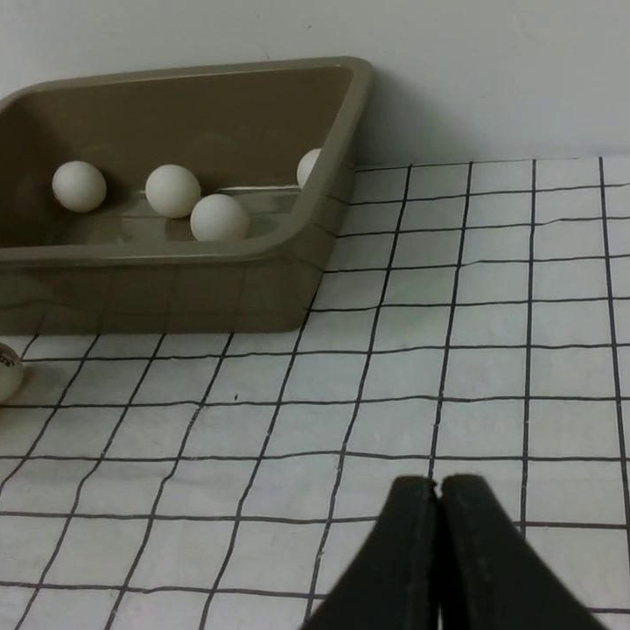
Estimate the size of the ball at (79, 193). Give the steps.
True size ≈ 4.0 cm
Endpoints: (79, 161), (79, 212)
Size in the image = 212 − 161 = 51 px
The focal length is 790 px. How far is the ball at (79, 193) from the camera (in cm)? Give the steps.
Distance = focal length × true size / size in the image = 790 × 4.0 / 51 = 62.0 cm
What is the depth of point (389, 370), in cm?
46.4
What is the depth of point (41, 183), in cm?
63.1
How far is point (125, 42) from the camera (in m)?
0.602
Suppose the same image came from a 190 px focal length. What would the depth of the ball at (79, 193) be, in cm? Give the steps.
Distance = focal length × true size / size in the image = 190 × 4.0 / 51 = 14.9 cm
